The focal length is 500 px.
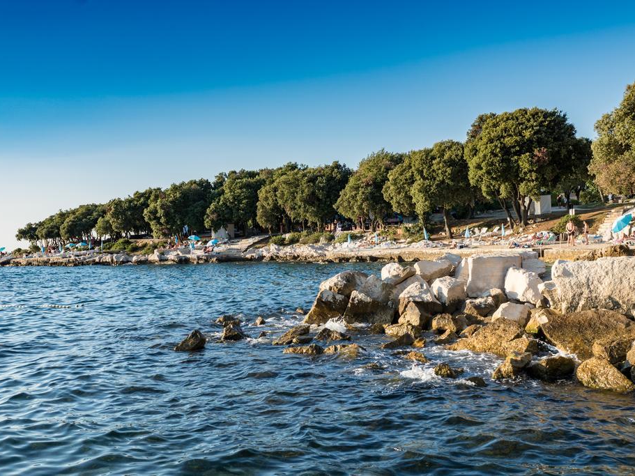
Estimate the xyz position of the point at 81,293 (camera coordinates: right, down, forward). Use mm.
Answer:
(-16408, 3826, 34439)

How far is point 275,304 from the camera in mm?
24219

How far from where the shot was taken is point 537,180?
48.4 m

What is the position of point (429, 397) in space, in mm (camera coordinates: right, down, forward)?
(2267, 3231, 10230)

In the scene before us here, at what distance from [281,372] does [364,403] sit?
2.96 meters

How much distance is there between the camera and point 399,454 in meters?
7.70

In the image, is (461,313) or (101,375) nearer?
(101,375)

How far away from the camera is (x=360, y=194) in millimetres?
69374

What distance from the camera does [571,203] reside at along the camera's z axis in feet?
247

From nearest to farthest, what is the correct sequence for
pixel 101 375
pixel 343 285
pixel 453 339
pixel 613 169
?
pixel 101 375 < pixel 453 339 < pixel 343 285 < pixel 613 169

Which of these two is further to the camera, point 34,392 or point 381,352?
point 381,352

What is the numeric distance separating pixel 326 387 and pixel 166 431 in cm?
370

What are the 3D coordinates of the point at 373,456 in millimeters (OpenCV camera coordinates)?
(856, 3319, 7667)

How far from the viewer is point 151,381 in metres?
11.8

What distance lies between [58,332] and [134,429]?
39.2ft

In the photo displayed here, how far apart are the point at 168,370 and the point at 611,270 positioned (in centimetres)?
1258

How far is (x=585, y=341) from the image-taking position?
12591 mm

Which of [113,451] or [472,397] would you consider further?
[472,397]

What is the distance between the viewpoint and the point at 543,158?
47912 millimetres

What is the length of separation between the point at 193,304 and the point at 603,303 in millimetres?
18166

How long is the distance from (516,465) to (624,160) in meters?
39.0

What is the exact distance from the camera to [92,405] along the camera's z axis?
1018 centimetres

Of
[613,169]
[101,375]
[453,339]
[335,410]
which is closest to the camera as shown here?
[335,410]
